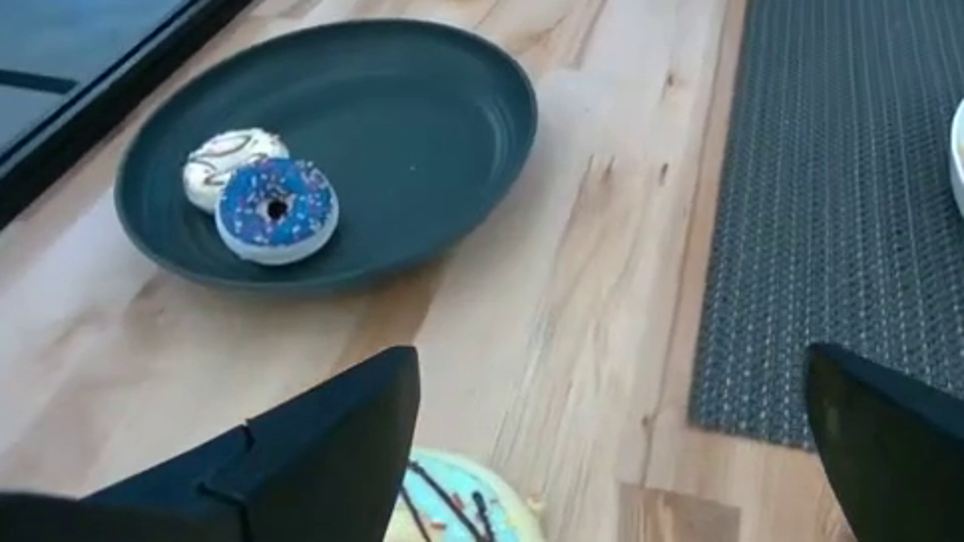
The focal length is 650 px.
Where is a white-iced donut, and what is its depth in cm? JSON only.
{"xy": [238, 148], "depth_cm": 30.0}
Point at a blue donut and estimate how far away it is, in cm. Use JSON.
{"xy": [277, 206], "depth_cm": 27.0}
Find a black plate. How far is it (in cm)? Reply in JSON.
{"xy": [397, 100], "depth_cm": 35.0}
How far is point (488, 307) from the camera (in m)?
0.26
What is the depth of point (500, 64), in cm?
33.3
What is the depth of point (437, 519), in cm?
17.8
